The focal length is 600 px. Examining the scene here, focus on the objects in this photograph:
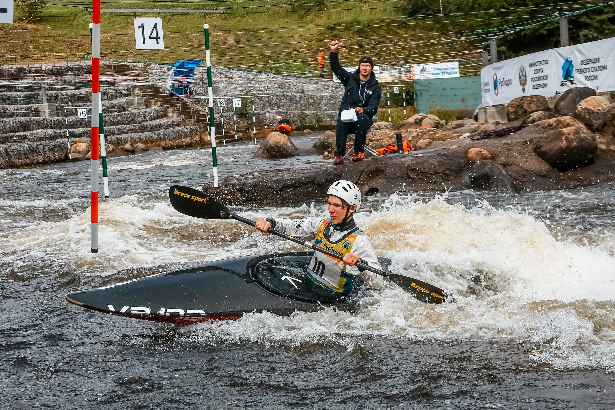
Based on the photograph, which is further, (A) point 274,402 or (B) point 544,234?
(B) point 544,234

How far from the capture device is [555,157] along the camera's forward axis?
8.36 meters

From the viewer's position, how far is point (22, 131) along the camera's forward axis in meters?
15.4

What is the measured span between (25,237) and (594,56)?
9285mm

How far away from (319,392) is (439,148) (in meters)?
6.56

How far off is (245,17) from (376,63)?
8.59 m

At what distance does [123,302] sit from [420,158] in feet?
18.5

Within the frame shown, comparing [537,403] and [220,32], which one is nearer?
[537,403]

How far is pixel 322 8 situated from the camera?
30.6m

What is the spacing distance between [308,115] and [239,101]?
2822 millimetres

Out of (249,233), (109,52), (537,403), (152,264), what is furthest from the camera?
(109,52)

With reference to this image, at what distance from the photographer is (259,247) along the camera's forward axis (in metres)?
6.32

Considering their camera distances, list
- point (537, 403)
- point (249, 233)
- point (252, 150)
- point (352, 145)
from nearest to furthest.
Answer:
point (537, 403)
point (249, 233)
point (352, 145)
point (252, 150)

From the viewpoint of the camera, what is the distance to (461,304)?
4418mm

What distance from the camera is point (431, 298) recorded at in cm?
414

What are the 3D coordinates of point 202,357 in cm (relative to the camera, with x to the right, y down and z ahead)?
(-63, 91, 356)

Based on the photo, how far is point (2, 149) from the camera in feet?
44.8

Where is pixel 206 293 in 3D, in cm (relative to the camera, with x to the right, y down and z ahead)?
(-66, 58, 391)

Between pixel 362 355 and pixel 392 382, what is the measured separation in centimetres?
37

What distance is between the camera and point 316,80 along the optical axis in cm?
2230

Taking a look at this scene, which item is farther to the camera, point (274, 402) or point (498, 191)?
point (498, 191)

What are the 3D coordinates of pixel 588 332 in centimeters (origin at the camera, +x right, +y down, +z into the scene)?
(174, 79, 370)

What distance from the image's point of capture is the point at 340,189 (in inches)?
158
